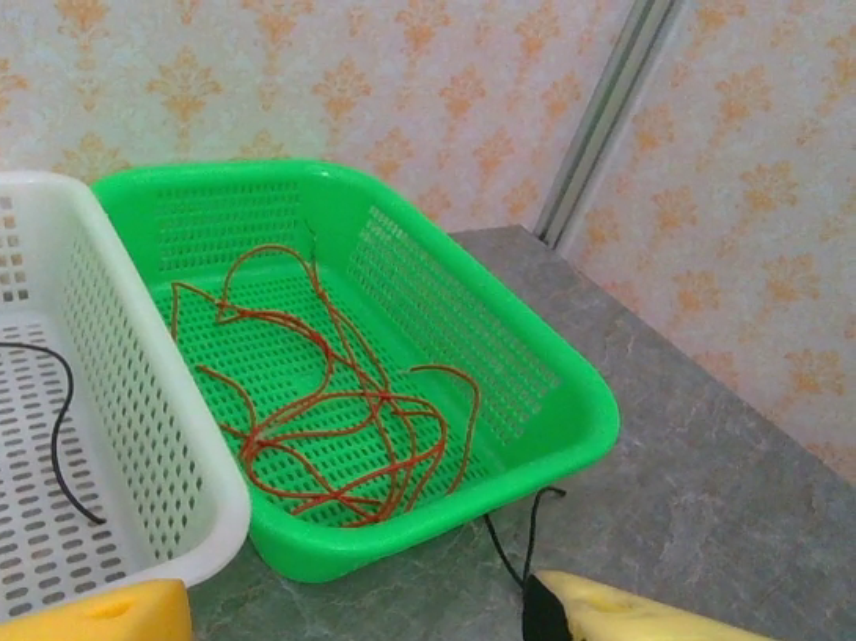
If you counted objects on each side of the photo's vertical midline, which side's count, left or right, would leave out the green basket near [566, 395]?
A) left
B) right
A
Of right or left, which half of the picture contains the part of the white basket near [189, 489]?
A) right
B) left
B
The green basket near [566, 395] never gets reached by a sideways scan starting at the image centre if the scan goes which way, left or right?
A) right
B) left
B
